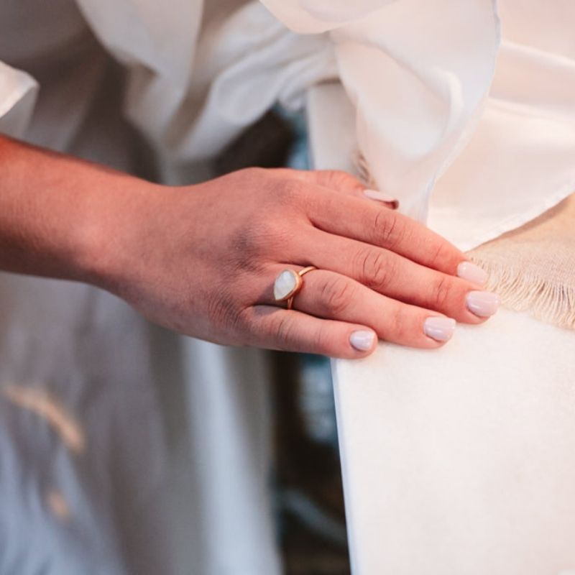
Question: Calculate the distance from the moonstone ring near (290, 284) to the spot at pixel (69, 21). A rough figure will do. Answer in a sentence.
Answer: Measured in 3D, the distance from the moonstone ring near (290, 284) to the spot at pixel (69, 21) is 24 centimeters.

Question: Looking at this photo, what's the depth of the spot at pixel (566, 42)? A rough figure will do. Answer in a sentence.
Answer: In camera coordinates, the spot at pixel (566, 42) has a depth of 48 centimeters.

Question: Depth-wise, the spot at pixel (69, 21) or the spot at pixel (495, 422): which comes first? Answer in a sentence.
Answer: The spot at pixel (69, 21) and the spot at pixel (495, 422) differ in depth, and the closer of them is the spot at pixel (495, 422).

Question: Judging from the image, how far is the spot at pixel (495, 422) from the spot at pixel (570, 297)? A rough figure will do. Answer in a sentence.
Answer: In the real scene, the spot at pixel (495, 422) and the spot at pixel (570, 297) are separated by 7 centimeters, point to point.

